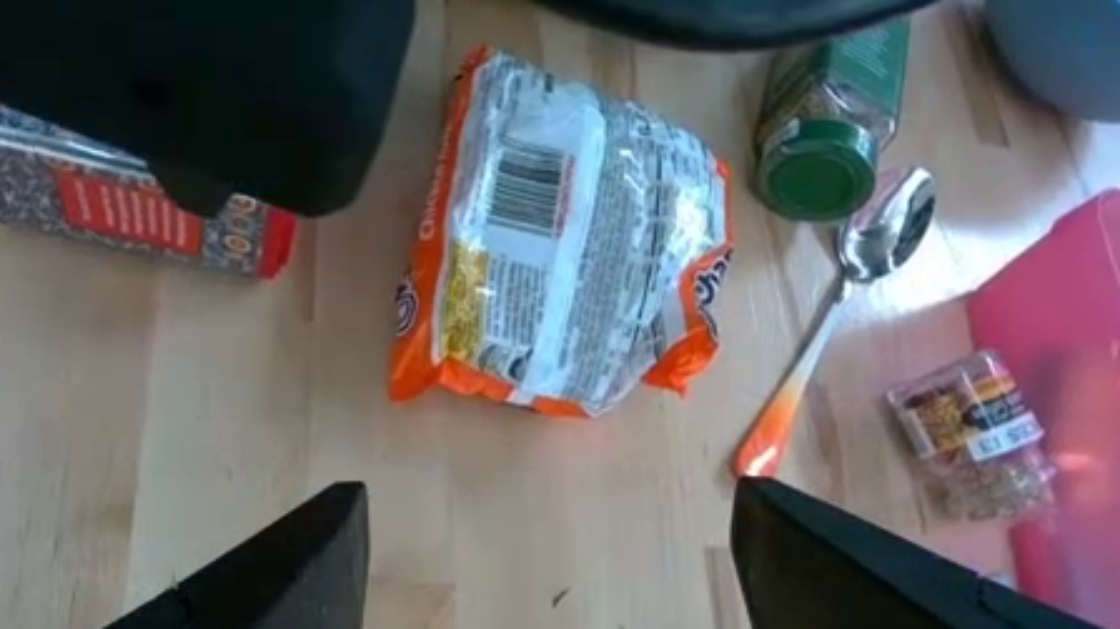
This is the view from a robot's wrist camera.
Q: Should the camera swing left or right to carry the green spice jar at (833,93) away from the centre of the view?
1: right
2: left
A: 2
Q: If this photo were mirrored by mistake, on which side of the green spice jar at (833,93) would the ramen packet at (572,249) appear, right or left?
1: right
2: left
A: 1
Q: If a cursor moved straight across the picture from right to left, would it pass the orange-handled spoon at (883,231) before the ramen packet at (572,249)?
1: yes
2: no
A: 1
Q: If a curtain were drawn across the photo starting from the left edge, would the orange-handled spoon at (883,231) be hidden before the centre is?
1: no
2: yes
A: 1
